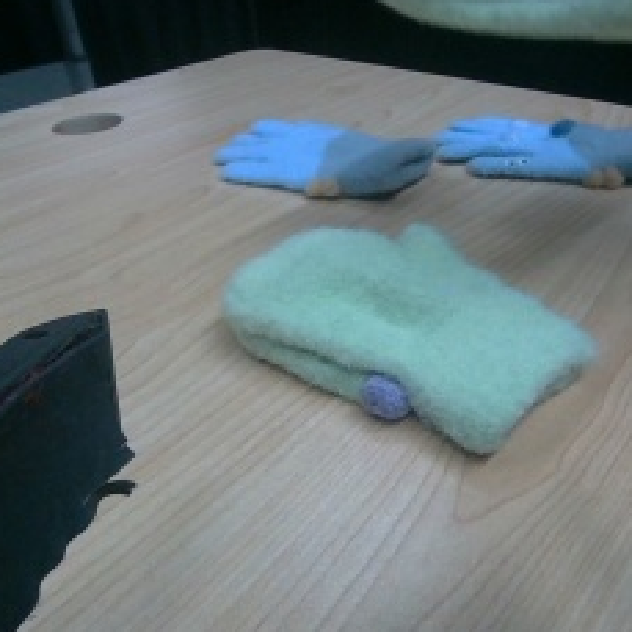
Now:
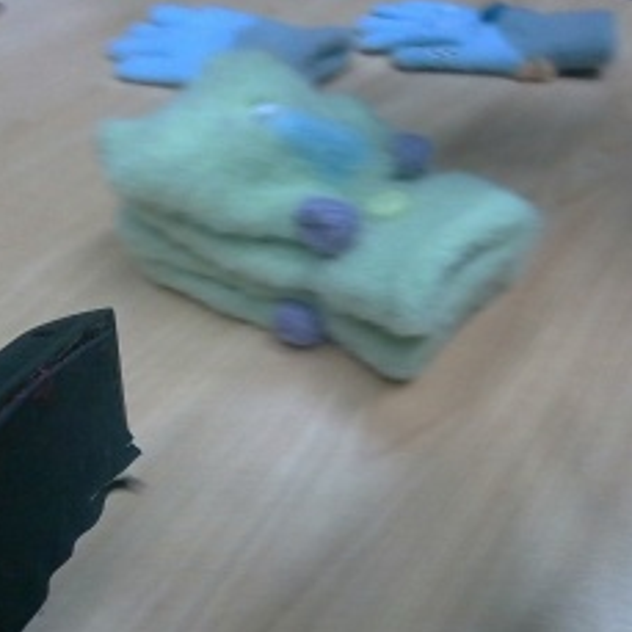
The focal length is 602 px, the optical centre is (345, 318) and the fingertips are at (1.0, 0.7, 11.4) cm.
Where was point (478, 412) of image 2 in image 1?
[562, 484]
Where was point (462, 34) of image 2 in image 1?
[534, 146]
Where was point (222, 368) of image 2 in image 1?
[317, 433]
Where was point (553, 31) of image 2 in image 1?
[619, 144]
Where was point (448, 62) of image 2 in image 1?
[521, 170]
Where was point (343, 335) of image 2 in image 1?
[427, 410]
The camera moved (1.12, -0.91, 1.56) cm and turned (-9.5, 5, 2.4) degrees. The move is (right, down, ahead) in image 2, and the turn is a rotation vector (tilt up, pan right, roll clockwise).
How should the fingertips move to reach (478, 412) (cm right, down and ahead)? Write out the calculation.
In image 1: (562, 484)
Lens distortion: small
Corrected for the turn = (562, 484) rotated by (9.5, -5, -2.4) degrees = (503, 370)
Shift in y = 370 − 412 = -42 px
Pixels from centre = 370 − 318 = 52 px
Depth = (focal length × move down − pixels from centre × move ahead) / shift = (602 × (-0.91) − 52 × 1.56) / (-42) = (-547.82 − 81.12) / (-42) = -628.94 / (-42) = 15.0 cm
Right of the camera = (x − centre x) × depth / focal length = (478 − 345) × 15.0 / 602 = 3.3 cm
Down from the camera = (y − centre y) × depth / focal length = (412 − 318) × 15.0 / 602 = 2.3 cm
From the fingertips = (right, down, depth) − fingertips = (3.3, 2.3, 15.0) − (1.0, 0.7, 11.4) = (2.3, 1.6, 3.6) cm
Between the fingers? no
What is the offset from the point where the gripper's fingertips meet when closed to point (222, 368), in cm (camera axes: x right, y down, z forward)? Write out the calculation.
In image 1: (317, 433)
Lens distortion: small
Corrected for the turn = (317, 433) rotated by (9.5, -5, -2.4) degrees = (268, 334)
Shift in x = 268 − 222 = 46 px
Pixels from centre = 268 − 345 = -77 px
Depth = (focal length × move right − pixels from centre × move ahead) / shift = (602 × 1.12 − (-77) × 1.56) / 46 = (674.24 − (-120.12)) / 46 = 794.36 / 46 = 17.3 cm
Right of the camera = (x − centre x) × depth / focal length = (222 − 345) × 17.3 / 602 = -3.5 cm
Down from the camera = (y − centre y) × depth / focal length = (368 − 318) × 17.3 / 602 = 1.4 cm
From the fingertips = (right, down, depth) − fingertips = (-3.5, 1.4, 17.3) − (1.0, 0.7, 11.4) = (-4.5, 0.7, 5.9) cm
Between the fingers? no
